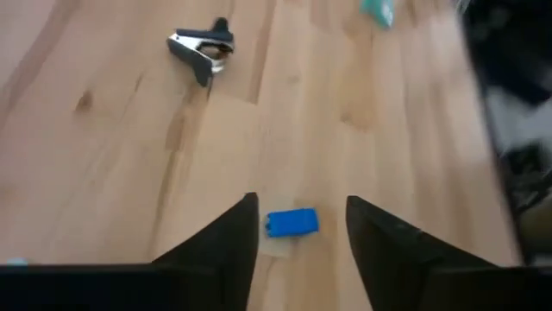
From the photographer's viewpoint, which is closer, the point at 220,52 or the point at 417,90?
the point at 220,52

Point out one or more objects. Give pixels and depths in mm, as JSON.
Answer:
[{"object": "blue tape", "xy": [291, 222], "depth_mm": 228}]

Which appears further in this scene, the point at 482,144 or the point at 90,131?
the point at 482,144

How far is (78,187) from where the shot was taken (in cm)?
19.5

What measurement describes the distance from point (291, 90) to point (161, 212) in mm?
186

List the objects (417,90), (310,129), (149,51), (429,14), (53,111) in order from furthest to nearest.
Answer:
(429,14), (417,90), (310,129), (149,51), (53,111)

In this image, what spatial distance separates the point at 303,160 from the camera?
0.928 ft

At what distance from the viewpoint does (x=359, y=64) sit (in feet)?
1.26

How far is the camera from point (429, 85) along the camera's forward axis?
1.448 ft

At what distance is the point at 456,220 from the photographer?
34.4 cm

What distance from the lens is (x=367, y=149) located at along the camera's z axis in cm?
32.7

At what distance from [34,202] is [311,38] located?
1.086 feet

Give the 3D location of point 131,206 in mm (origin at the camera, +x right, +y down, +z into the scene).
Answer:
(-108, 35, 204)

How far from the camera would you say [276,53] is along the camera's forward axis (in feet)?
1.07

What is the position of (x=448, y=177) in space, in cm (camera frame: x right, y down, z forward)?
(22.8, 2.5, 37.0)

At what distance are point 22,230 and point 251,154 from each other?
16.9cm

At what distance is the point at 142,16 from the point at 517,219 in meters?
0.54

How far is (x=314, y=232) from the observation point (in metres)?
0.26
